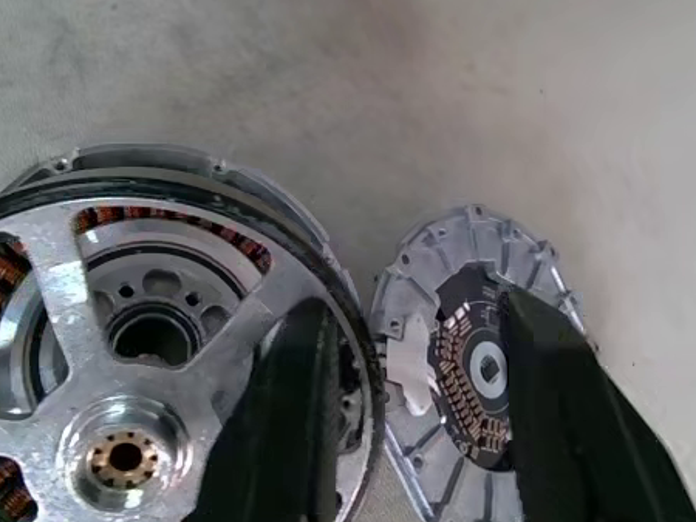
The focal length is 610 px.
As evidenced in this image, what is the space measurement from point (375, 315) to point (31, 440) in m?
0.08

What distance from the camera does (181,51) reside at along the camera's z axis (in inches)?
7.16

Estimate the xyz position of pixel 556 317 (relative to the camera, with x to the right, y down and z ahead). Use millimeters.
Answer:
(31, 8, 91)

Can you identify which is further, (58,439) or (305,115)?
(305,115)

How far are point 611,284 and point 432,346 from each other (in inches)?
3.55

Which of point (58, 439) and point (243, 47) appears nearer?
point (58, 439)

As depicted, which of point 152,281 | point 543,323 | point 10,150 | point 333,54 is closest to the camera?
point 543,323

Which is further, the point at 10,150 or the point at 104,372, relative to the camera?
the point at 10,150

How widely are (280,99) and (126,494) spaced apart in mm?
126

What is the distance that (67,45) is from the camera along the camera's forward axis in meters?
0.17

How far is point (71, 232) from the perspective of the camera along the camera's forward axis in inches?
3.51

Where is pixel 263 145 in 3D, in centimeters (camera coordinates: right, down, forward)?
(-2.5, -3.5, 18.3)

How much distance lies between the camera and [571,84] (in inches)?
9.28

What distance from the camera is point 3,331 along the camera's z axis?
11.6cm

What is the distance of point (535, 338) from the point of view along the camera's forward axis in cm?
8.4

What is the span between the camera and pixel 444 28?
221 millimetres

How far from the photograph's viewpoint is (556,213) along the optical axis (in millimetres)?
216

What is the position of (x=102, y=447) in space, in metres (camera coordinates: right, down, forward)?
(-0.038, 0.029, 0.097)

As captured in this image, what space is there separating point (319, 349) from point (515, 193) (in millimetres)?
147

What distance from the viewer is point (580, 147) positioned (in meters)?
0.23

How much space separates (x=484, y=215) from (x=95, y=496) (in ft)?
0.41

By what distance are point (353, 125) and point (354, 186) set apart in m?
0.02

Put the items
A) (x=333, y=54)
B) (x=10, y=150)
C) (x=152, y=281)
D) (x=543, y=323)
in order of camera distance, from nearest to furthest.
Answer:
1. (x=543, y=323)
2. (x=152, y=281)
3. (x=10, y=150)
4. (x=333, y=54)
